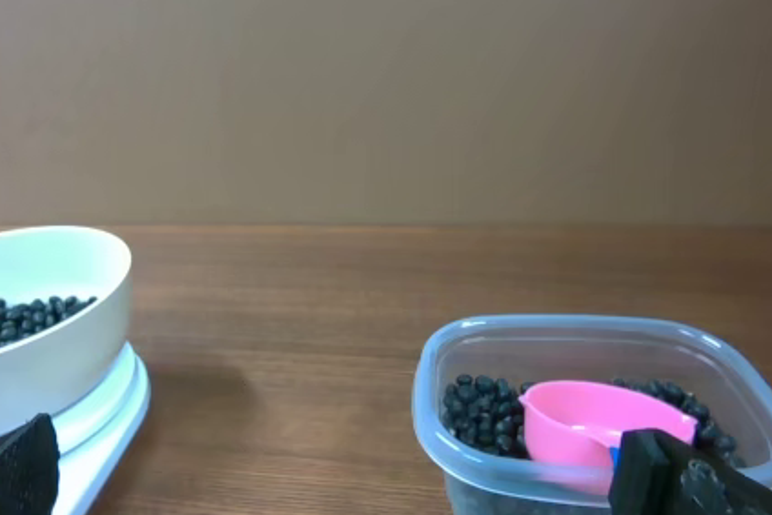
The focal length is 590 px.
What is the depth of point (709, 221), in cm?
59.1
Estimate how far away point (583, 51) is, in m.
0.537
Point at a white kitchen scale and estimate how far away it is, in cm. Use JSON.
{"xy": [99, 423], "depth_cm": 33.5}
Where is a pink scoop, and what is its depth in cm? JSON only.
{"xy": [579, 412], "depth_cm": 30.0}
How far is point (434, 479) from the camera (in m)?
0.326
